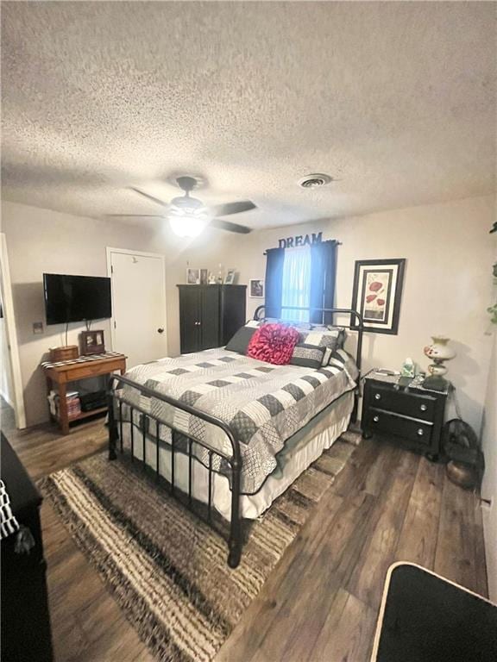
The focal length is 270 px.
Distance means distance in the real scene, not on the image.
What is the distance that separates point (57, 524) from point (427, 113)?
3233mm

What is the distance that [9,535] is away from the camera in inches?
28.7

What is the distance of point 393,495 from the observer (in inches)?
83.7

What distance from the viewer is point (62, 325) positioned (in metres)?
3.25

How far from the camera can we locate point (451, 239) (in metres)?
2.64

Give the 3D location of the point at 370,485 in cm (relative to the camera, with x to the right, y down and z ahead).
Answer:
(100, 127, 223)

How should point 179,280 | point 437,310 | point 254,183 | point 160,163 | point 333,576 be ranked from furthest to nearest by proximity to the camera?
point 179,280
point 437,310
point 254,183
point 160,163
point 333,576

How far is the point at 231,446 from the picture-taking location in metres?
1.55

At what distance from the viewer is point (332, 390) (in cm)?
260

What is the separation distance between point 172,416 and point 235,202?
209 centimetres

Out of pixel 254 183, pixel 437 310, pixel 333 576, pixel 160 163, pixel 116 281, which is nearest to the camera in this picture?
pixel 333 576

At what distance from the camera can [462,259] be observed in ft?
8.53

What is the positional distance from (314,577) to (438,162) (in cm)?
270

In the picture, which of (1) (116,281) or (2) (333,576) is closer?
(2) (333,576)

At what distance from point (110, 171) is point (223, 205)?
101 centimetres

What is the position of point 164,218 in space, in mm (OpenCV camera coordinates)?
(-962, -1287, 3104)

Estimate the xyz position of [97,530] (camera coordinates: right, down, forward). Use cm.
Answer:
(-97, 129, 176)

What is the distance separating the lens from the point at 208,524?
178cm

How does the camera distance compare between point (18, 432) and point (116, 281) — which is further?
point (116, 281)

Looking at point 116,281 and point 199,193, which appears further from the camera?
point 116,281

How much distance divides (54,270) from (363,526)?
3875 millimetres

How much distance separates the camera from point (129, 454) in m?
2.45

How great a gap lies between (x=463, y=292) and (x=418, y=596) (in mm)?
2603
